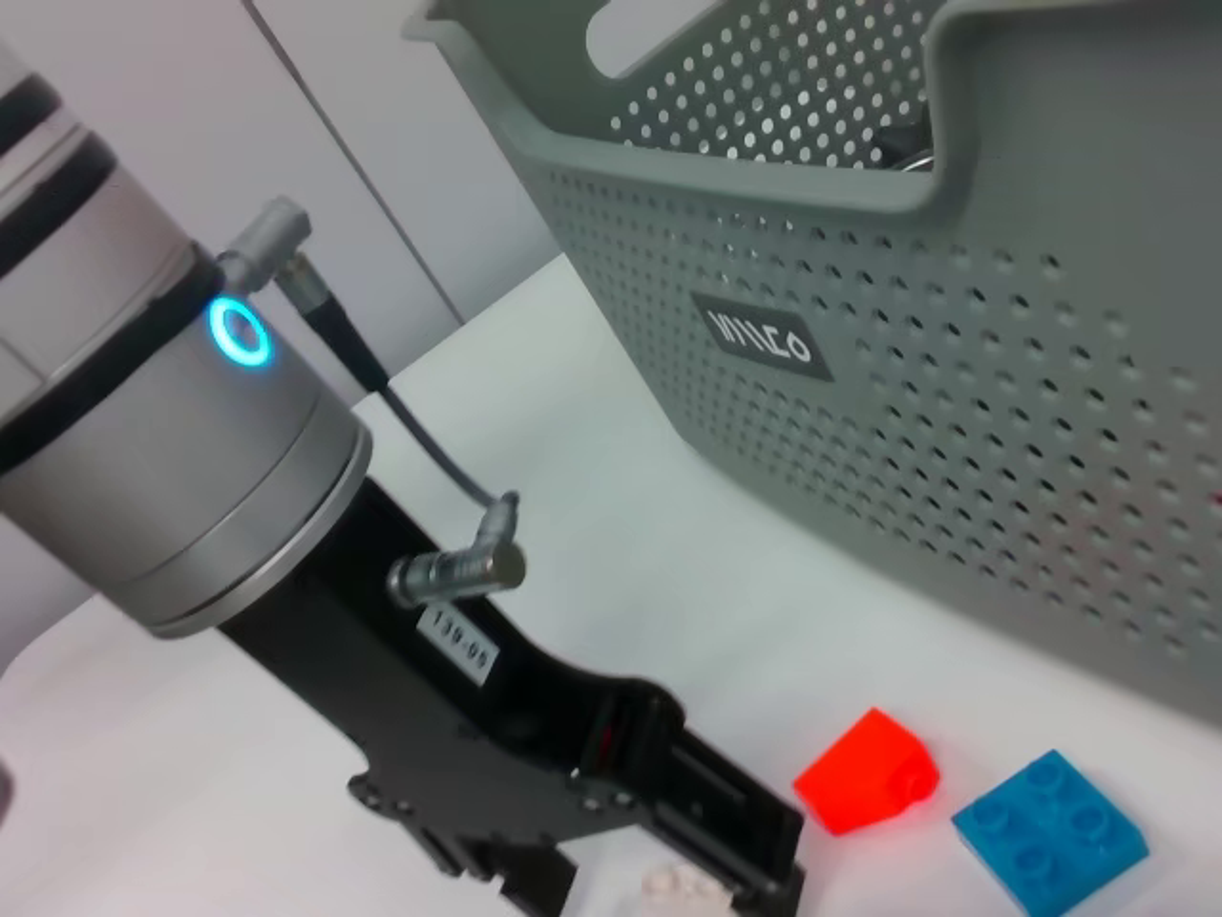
### length the red block at (869,770) please
(in centimeters) Tell me briefly.
Best guess, 3.3 cm.

### From the camera, how far is the red block at (869,770)? (in centimeters) Tell me briefly.
Looks like 29.3 cm.

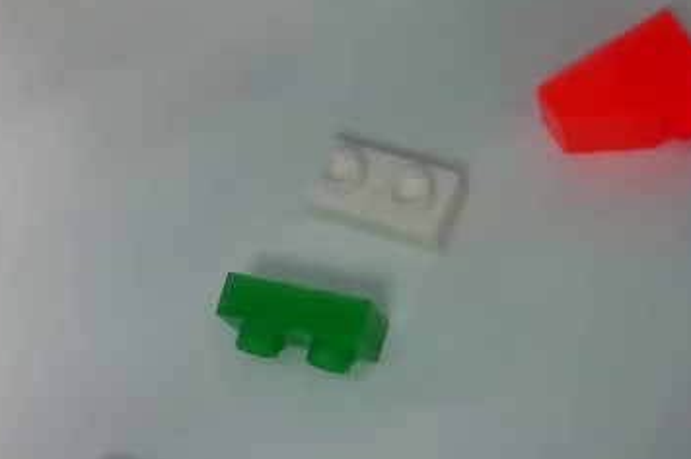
### length the white block at (386,187) please
(in centimeters) Tell me briefly.
Best guess, 3.1 cm.

### From the camera, how far is the white block at (386,187)? (in centimeters) Tell me briefly.
Looks like 24.5 cm.

